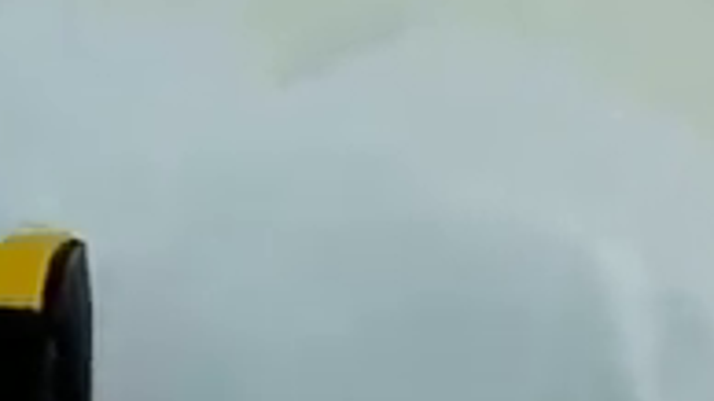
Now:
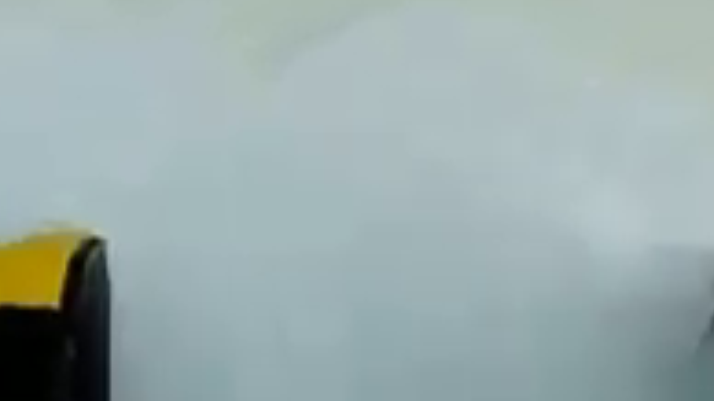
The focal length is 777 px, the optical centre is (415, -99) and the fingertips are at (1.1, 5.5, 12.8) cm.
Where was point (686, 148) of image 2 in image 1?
[688, 195]
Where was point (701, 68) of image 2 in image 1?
[708, 118]
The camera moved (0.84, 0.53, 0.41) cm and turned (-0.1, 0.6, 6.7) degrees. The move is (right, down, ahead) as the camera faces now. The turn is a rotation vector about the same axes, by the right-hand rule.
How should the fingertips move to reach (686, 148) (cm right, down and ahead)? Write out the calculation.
Same point in image 1: (688, 195)
Lens distortion: too large to triangulate
Depth ≈ 14.8 cm
Right of the camera ≈ 5.6 cm
Down from the camera ≈ 5.1 cm
Offset = (right, down, depth) − fingertips = (5.6, 5.1, 14.8) − (1.1, 5.5, 12.8) = (4.5, -0.4, 2.0) cm
Between the fingers? no
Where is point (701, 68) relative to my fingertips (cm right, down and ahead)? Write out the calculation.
Same point in image 1: (708, 118)
Lens distortion: too large to triangulate
Depth ≈ 17.7 cm
Right of the camera ≈ 6.9 cm
Down from the camera ≈ 4.1 cm
Offset = (right, down, depth) − fingertips = (6.9, 4.1, 17.7) − (1.1, 5.5, 12.8) = (5.8, -1.4, 4.9) cm
Between the fingers? no
